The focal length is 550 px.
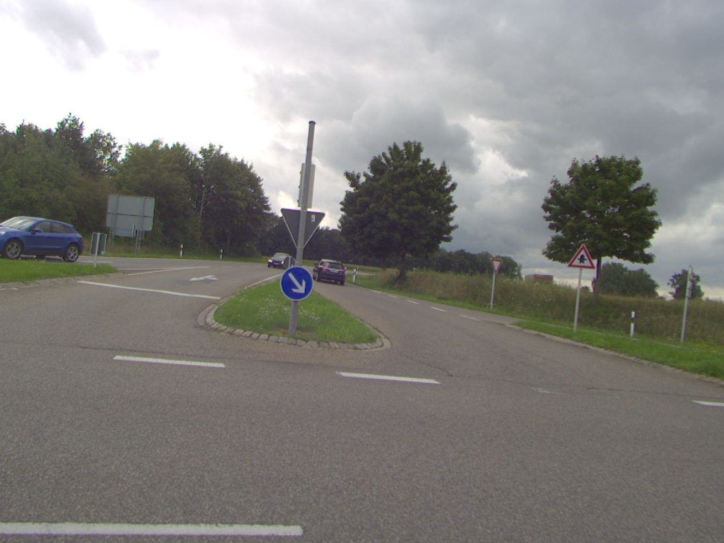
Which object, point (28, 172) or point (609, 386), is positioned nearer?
point (609, 386)

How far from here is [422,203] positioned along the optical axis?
145 feet

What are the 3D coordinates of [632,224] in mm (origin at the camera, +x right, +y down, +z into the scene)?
(13560, -2317, 29148)

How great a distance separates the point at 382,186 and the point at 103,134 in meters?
34.8

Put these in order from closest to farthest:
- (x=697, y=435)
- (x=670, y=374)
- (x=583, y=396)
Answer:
(x=697, y=435) → (x=583, y=396) → (x=670, y=374)

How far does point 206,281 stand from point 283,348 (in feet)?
45.4

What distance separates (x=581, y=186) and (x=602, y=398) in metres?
23.4

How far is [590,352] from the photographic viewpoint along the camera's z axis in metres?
14.5

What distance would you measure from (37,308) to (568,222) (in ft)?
94.4

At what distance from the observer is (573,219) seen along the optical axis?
32361 mm

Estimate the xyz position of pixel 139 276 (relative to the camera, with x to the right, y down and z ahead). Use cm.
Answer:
(-832, 17, 1964)

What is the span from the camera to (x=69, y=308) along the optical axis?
9714mm

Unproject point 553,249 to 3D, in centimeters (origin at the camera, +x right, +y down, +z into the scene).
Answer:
(1085, -125, 3265)

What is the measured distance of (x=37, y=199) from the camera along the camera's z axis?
31.8 metres

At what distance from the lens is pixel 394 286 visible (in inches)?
1657

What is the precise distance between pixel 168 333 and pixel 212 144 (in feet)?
178

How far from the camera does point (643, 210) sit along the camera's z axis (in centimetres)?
2829

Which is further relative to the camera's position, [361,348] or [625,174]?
[625,174]

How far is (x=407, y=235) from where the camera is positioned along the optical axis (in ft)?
140

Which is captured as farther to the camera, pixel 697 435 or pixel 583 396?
pixel 583 396

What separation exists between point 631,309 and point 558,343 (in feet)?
54.3

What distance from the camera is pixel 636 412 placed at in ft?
25.3

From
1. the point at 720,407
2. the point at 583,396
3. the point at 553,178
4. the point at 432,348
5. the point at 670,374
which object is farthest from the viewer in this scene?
the point at 553,178
